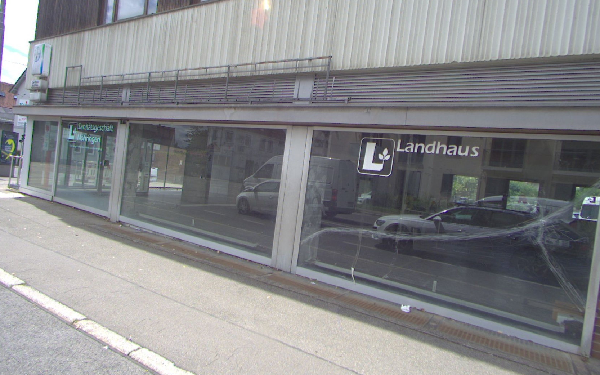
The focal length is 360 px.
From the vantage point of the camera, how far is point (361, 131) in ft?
16.8

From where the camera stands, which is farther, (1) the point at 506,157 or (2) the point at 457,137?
(1) the point at 506,157

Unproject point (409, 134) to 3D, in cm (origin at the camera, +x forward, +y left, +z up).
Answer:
(477, -146, 68)

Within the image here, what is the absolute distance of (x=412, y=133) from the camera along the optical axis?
15.6 ft

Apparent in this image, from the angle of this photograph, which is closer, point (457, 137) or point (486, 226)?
point (457, 137)

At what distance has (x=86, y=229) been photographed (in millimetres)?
7234

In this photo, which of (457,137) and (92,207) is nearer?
(457,137)

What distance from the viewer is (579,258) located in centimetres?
1200

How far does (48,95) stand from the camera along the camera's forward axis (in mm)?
10202

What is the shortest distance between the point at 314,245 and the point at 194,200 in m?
8.40

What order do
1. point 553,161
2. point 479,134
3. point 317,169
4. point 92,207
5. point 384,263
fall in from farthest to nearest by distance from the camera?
point 553,161 → point 92,207 → point 384,263 → point 317,169 → point 479,134

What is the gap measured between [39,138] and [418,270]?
36.3 ft

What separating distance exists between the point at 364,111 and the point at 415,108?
0.66 metres

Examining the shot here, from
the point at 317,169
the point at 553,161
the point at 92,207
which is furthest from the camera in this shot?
the point at 553,161

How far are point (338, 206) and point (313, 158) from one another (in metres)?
12.5

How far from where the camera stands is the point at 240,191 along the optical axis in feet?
42.0

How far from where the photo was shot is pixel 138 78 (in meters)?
7.83

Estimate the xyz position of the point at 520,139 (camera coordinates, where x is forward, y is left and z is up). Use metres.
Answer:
(4.13, -2.54, 0.53)

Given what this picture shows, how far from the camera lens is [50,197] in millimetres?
9892

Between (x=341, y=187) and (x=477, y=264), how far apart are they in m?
10.3

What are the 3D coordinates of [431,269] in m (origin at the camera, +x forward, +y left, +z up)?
(6.78, -2.51, -1.50)

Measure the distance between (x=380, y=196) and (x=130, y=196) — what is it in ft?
39.9

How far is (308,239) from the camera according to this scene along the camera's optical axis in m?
5.77
